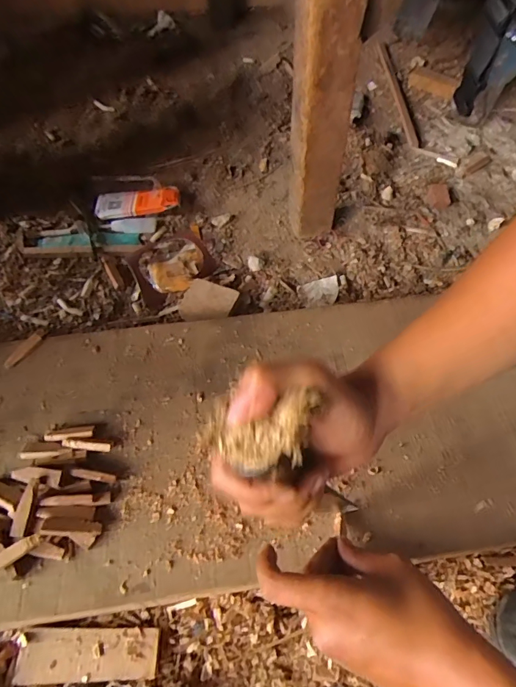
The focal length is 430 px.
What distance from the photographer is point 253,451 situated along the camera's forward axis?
0.221 meters

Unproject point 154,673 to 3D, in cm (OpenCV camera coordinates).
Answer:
(-8.2, 26.3, 34.5)

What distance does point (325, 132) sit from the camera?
46.8 centimetres

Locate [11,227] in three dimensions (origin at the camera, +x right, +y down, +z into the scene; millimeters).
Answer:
(-346, -164, 608)

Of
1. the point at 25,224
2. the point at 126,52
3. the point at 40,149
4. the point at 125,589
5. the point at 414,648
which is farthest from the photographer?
the point at 126,52

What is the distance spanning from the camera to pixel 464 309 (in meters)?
0.272

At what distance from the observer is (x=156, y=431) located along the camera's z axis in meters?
0.434

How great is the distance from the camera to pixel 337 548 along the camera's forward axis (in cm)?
34.6

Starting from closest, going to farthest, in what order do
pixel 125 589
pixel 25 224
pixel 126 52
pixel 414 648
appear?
pixel 414 648, pixel 125 589, pixel 25 224, pixel 126 52

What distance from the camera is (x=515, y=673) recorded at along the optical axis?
244mm

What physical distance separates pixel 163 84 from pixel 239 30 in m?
0.251

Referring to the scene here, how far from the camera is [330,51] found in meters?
0.402

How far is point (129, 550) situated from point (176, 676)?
104 mm

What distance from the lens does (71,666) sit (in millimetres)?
346

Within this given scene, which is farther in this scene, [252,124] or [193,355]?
[252,124]

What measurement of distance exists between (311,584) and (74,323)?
16.40 inches

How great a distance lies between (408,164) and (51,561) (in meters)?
0.719

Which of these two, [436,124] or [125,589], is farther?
[436,124]

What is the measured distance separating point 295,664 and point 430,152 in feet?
2.426

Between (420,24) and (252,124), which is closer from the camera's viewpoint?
(420,24)

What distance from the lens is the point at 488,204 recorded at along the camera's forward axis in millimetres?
664

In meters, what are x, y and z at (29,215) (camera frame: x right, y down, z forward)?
(-0.326, -0.184, 0.617)

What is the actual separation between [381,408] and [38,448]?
328 millimetres
